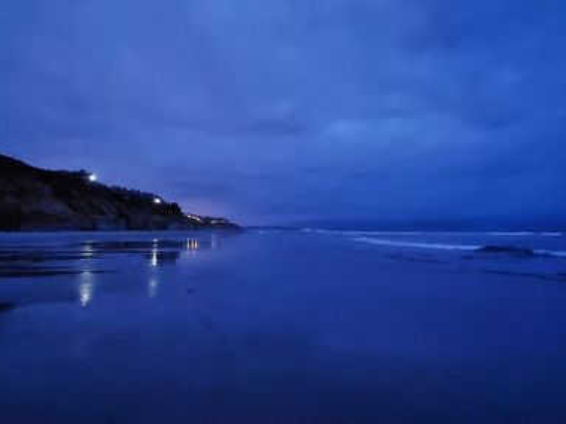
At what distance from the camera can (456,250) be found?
25.3 m

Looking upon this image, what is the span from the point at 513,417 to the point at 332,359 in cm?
184

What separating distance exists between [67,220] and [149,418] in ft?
170

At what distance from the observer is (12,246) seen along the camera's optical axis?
23.3 m

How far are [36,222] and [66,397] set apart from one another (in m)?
46.4

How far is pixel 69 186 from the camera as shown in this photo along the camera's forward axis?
187 feet

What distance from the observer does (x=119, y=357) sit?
14.4ft

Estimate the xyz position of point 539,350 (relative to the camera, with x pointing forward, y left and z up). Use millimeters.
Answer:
(4666, -3056, -1644)

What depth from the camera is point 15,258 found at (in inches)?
619

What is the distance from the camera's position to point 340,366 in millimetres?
4143

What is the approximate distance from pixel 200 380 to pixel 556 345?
14.0ft

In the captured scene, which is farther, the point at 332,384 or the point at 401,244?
the point at 401,244

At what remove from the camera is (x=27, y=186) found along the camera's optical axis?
45355mm

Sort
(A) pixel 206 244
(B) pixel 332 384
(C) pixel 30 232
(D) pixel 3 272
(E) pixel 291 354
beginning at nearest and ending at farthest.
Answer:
1. (B) pixel 332 384
2. (E) pixel 291 354
3. (D) pixel 3 272
4. (A) pixel 206 244
5. (C) pixel 30 232

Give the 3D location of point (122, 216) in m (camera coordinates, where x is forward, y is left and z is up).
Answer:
(66.82, 24.91, -0.71)

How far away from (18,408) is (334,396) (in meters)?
2.38

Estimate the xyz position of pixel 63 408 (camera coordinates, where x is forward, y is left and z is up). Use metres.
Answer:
(3.18, 1.61, -1.46)

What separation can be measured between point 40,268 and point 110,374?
10170mm

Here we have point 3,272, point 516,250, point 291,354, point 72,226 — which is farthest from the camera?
point 72,226

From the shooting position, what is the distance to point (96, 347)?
476cm

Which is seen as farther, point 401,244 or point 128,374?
point 401,244

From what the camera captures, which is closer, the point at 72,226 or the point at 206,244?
the point at 206,244

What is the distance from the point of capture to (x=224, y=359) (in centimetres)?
435
